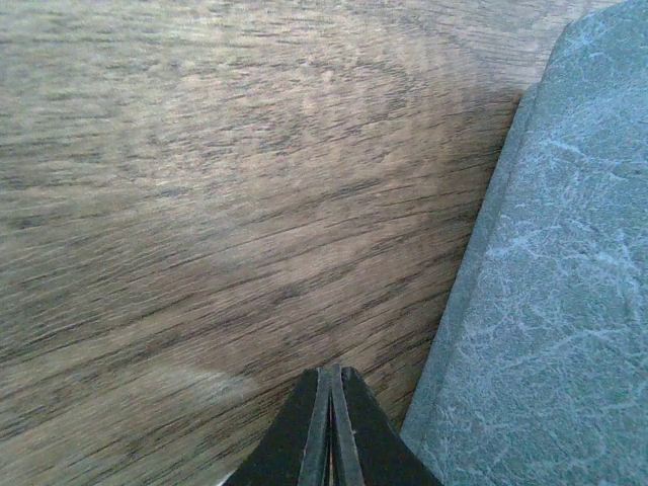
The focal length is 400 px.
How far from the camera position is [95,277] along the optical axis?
69mm

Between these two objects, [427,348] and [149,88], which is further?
[427,348]

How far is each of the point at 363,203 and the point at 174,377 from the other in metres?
0.058

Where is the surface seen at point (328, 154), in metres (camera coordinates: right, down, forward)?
(0.000, -0.021, 0.092)

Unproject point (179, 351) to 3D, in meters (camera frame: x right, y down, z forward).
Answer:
(-0.030, 0.021, 0.079)

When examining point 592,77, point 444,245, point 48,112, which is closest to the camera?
point 48,112

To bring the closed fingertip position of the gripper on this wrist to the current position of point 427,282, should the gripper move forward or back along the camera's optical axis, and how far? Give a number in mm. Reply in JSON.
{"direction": "forward", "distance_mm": 21}

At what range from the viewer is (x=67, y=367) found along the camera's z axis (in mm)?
68

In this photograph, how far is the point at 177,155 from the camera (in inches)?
2.93

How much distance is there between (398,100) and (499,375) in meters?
0.070

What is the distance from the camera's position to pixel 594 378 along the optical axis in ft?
0.232

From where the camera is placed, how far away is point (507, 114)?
0.128 m

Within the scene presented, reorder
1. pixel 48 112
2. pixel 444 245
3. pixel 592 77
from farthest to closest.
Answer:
pixel 444 245 > pixel 592 77 > pixel 48 112

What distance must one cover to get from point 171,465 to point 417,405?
66mm

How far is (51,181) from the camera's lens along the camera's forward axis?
0.064m

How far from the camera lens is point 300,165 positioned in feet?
0.291

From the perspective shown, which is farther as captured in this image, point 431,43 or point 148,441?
point 431,43

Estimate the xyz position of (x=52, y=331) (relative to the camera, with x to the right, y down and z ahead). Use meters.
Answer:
(-0.047, 0.014, 0.066)

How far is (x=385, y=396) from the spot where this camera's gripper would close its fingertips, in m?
0.024

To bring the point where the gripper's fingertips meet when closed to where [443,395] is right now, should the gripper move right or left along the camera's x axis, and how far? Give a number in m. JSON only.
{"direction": "right", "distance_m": 0.026}

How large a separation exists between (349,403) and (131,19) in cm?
7.8

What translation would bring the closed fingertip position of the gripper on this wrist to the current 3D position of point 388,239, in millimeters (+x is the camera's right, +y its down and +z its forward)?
(15, -37, 10)

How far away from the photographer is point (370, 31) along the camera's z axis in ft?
0.311

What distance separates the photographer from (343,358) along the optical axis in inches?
4.00

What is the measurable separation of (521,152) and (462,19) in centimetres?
4.6

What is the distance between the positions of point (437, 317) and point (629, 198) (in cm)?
6.0

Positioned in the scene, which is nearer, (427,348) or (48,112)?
(48,112)
